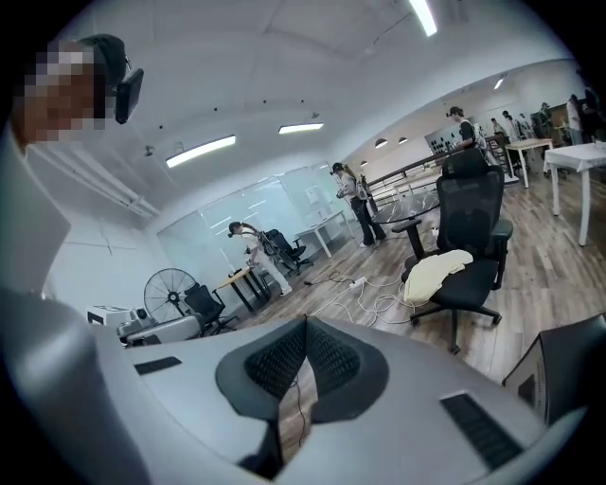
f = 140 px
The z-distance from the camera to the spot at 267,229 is 155 in.
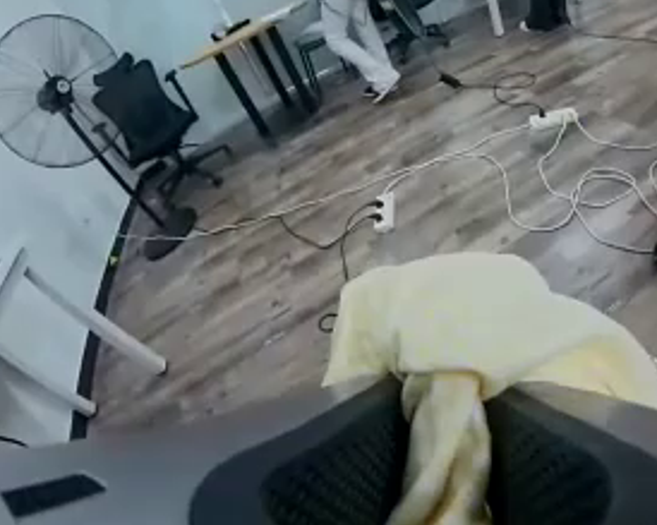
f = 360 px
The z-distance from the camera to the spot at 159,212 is 105 in.
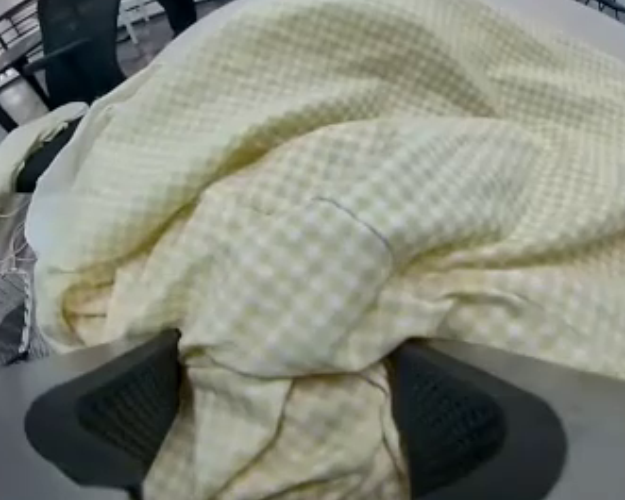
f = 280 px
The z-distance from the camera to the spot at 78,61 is 36 in.
